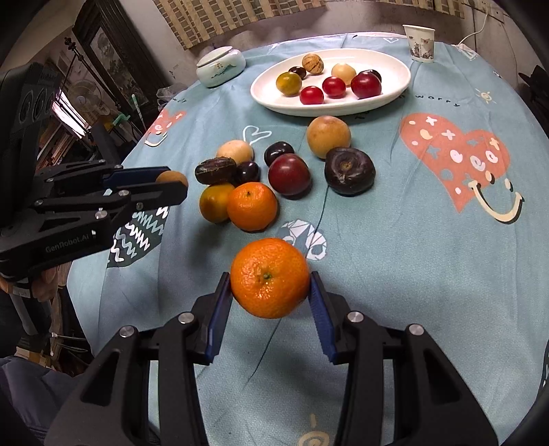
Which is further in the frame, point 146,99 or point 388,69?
point 146,99

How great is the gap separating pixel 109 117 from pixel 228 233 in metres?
2.472

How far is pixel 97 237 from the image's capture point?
73 mm

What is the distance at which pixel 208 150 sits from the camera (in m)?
0.294

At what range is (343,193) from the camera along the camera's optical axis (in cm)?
17.7

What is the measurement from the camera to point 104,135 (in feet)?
4.541

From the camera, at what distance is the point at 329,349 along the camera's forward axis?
6.7 centimetres

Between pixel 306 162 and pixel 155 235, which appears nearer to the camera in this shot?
pixel 306 162

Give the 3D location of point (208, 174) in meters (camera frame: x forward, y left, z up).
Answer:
(0.189, 0.060, 0.047)

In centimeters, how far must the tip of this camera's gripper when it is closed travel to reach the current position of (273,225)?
7.1

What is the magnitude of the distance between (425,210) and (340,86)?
0.637ft

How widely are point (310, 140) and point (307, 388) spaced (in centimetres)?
21.3

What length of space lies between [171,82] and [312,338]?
1.865m

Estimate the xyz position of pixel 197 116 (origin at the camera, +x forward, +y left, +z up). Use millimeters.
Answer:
(378, 155, 224)

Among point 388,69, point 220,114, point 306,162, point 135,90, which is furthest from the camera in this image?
point 135,90

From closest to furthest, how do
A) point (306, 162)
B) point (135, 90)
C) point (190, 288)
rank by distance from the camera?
1. point (190, 288)
2. point (306, 162)
3. point (135, 90)

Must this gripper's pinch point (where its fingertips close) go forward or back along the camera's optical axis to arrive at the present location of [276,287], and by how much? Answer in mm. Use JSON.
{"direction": "back", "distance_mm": 32}

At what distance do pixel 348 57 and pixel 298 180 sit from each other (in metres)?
0.322

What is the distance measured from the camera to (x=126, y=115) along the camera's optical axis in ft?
4.474

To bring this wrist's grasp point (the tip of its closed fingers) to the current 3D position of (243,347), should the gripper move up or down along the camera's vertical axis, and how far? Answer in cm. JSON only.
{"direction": "down", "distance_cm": 6.0}

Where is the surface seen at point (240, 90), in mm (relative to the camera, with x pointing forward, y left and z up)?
(372, 66, 279)

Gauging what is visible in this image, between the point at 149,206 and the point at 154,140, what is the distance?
14.91 inches

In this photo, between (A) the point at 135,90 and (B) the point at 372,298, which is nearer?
(B) the point at 372,298

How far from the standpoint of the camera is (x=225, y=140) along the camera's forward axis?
291mm

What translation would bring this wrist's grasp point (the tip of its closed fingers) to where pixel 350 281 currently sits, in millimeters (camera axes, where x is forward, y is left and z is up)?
(16, -57, -6)

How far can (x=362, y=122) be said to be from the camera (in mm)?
215

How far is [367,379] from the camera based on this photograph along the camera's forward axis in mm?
44
